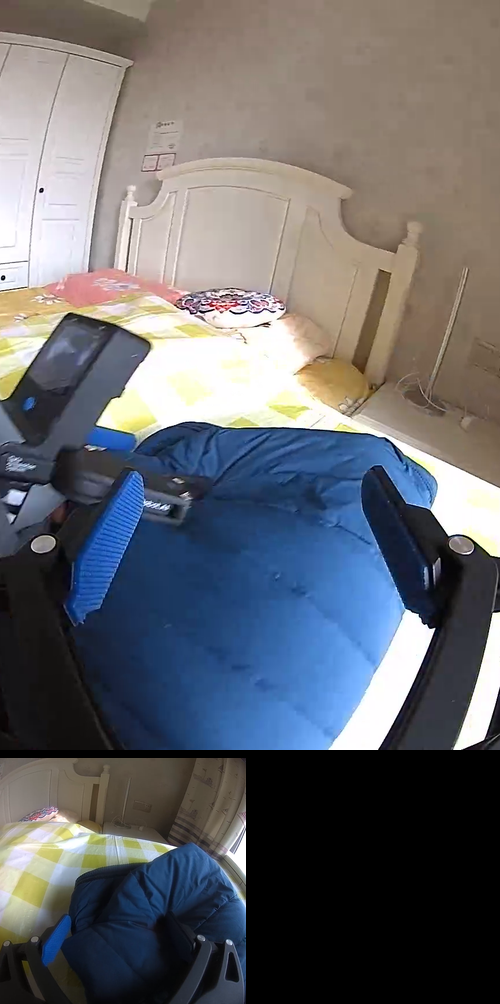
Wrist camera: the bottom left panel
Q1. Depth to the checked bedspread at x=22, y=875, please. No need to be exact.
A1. In camera coordinates, the checked bedspread at x=22, y=875 has a depth of 6 in.

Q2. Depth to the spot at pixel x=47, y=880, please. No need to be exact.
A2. In camera coordinates, the spot at pixel x=47, y=880 has a depth of 7 in.

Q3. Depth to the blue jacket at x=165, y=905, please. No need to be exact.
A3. In camera coordinates, the blue jacket at x=165, y=905 has a depth of 4 in.

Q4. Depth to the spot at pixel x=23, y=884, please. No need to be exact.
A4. In camera coordinates, the spot at pixel x=23, y=884 has a depth of 6 in.

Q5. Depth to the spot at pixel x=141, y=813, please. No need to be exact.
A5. In camera coordinates, the spot at pixel x=141, y=813 has a depth of 37 in.

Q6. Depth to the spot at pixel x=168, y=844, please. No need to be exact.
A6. In camera coordinates, the spot at pixel x=168, y=844 has a depth of 33 in.

